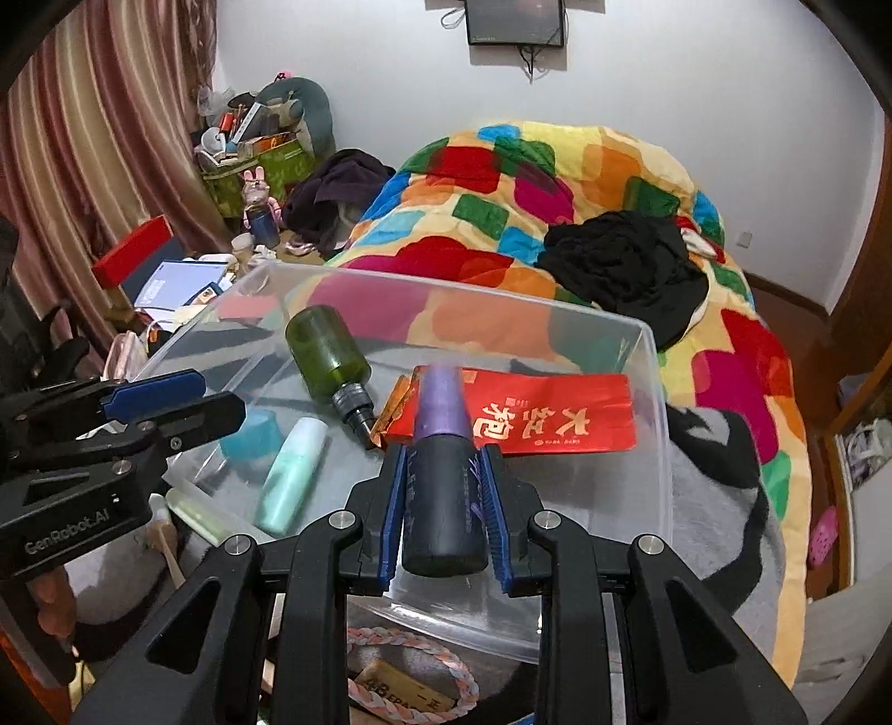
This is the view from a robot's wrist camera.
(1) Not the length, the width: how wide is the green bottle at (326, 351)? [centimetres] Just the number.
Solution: 4
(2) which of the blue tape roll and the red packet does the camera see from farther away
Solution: blue tape roll
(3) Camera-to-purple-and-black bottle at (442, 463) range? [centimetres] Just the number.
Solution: 11
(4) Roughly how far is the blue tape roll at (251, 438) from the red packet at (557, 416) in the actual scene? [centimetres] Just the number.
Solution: 17
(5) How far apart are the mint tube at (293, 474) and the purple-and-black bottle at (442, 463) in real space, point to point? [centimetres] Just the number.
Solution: 11
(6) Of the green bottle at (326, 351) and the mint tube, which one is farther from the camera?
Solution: green bottle
